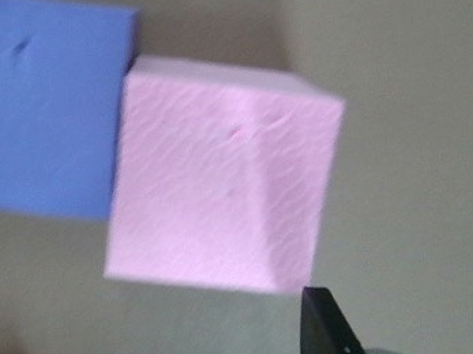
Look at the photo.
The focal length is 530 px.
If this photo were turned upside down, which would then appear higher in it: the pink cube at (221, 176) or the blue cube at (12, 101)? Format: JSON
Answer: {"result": "the pink cube"}
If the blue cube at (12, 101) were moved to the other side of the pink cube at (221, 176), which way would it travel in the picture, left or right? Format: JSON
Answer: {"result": "right"}
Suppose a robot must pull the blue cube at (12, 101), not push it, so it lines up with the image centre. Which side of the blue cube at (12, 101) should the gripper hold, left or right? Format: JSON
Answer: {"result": "right"}
